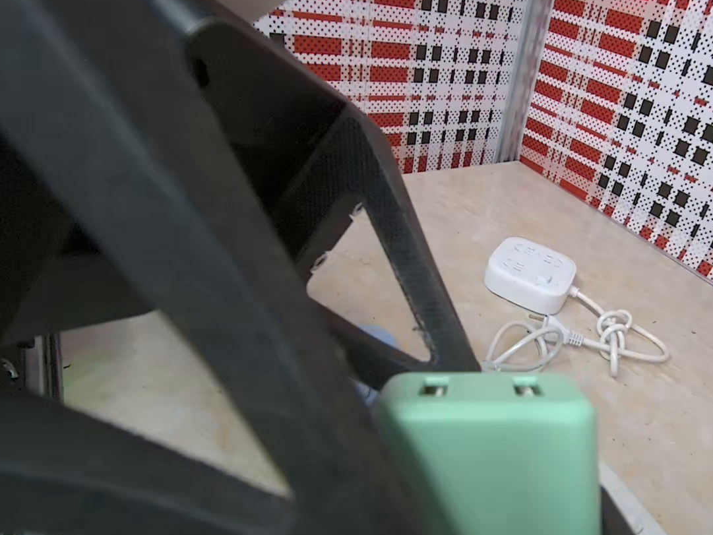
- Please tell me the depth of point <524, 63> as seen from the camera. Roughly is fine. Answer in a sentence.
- I'd estimate 79 centimetres.
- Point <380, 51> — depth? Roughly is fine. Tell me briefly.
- Estimated at 69 centimetres.
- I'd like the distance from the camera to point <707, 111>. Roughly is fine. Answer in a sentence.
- Point <707, 111> sits about 54 centimetres away.
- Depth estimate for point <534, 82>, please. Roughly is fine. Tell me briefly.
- Roughly 81 centimetres.
